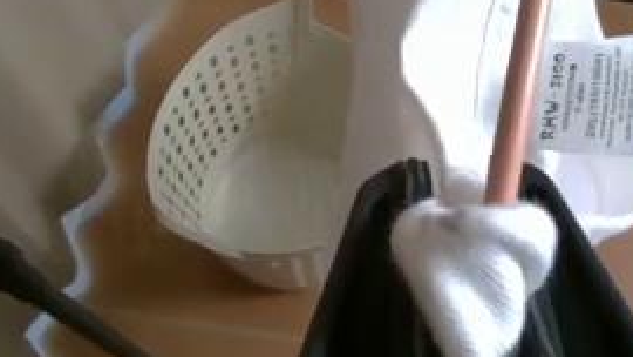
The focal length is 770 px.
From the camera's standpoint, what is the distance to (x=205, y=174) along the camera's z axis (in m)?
1.37

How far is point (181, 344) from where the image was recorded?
136.5 cm

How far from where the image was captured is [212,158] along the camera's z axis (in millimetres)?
1387

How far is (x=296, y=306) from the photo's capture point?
53.55 inches

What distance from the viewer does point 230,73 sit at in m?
1.30

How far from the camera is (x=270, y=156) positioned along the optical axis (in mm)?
1447

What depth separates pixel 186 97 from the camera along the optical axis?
1231 mm

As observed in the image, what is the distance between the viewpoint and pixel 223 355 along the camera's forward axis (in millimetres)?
1344

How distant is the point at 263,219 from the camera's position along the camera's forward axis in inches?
55.29

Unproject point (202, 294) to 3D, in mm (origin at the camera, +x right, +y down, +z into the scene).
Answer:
(-202, 212, 1401)

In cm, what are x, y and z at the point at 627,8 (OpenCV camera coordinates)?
(63.8, -35.0, 150.9)
